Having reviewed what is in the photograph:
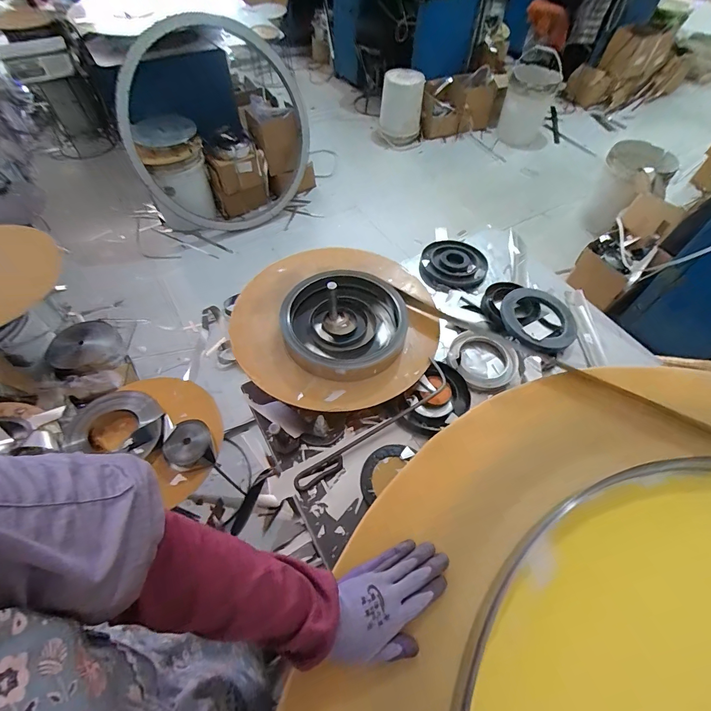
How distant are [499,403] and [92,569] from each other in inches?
21.60

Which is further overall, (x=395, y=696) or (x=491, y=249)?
(x=491, y=249)

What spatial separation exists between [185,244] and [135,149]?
18.90 inches

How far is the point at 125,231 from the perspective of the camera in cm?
207.6

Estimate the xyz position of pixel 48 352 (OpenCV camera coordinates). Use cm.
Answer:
(-112.6, -1.2, 136.1)

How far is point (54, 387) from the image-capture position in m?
1.267

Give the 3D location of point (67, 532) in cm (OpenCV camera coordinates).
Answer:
(-18.8, 11.5, 24.2)

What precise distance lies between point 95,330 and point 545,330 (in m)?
1.581

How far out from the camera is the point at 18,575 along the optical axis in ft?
0.652

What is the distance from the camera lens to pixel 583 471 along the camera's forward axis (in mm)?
554

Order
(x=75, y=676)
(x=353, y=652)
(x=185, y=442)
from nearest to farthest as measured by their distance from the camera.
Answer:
(x=75, y=676) → (x=353, y=652) → (x=185, y=442)

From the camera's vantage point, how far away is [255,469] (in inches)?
54.35

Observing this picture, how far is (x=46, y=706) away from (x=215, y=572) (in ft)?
0.521

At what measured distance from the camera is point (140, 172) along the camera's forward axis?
1995 mm

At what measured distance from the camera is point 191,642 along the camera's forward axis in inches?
19.97

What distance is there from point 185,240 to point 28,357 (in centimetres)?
99.6

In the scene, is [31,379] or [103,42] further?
[103,42]

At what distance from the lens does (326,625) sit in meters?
0.385

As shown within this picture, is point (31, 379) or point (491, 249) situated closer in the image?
point (491, 249)

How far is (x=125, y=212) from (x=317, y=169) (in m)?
1.201

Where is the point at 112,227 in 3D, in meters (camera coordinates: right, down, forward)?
(-1.346, -0.709, 2.056)

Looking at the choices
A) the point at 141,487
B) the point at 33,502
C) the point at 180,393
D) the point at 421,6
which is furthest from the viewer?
the point at 421,6

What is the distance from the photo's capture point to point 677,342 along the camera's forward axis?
147.6 cm
